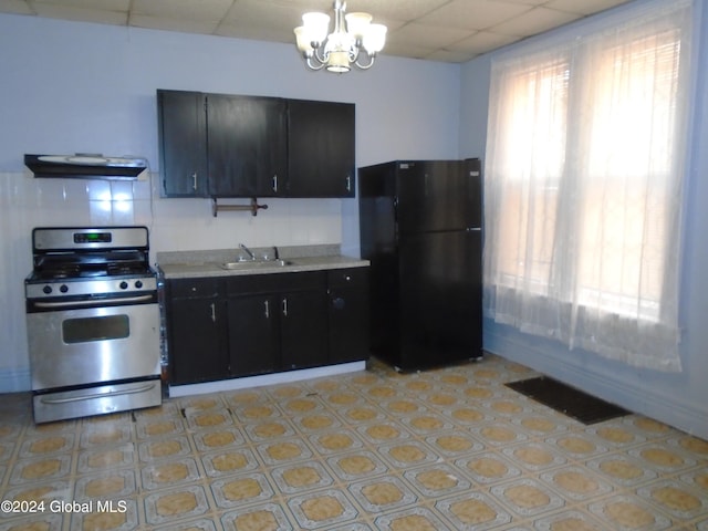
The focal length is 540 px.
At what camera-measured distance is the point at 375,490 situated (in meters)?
2.51

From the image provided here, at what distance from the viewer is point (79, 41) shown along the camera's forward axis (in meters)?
3.70

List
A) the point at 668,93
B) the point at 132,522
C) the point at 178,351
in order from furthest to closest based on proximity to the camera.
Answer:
1. the point at 178,351
2. the point at 668,93
3. the point at 132,522

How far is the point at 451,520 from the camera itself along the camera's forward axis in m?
2.28

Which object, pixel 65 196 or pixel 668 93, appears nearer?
pixel 668 93

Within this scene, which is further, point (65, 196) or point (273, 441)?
point (65, 196)

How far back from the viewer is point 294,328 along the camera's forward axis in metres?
3.92

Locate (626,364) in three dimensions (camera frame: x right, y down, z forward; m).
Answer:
(1.74, 0.63, 3.41)

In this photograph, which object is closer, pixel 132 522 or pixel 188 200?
pixel 132 522

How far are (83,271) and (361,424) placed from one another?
2066mm

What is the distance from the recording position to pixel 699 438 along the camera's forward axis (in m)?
3.00

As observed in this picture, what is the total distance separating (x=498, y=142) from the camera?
4.23m

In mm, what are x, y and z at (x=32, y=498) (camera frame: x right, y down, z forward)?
(-1457, 1056, 2432)

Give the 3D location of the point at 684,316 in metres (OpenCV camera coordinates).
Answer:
(1.90, 0.30, 3.08)

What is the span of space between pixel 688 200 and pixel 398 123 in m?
2.45

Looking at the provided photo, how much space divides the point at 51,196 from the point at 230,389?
1829 mm

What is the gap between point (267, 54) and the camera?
420 centimetres

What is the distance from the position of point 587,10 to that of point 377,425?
2.94 metres

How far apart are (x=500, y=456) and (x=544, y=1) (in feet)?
8.90

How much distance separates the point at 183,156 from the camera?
3721 mm

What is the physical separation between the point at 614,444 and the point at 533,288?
4.30 ft

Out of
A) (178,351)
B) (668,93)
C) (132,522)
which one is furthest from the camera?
(178,351)

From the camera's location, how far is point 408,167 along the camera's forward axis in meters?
3.97
